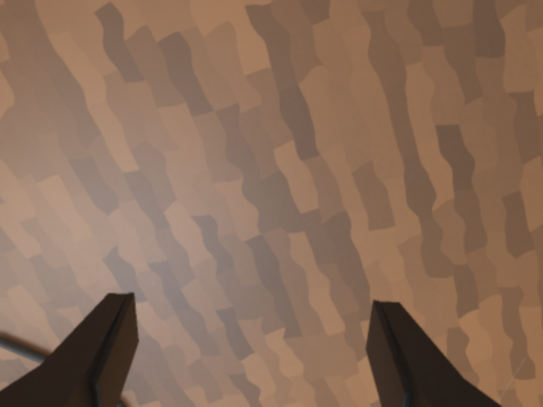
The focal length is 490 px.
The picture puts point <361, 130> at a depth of 21 cm.
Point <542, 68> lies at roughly 20 cm from the camera.
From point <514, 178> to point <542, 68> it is 5 cm.
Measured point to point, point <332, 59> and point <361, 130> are 3 cm apart.
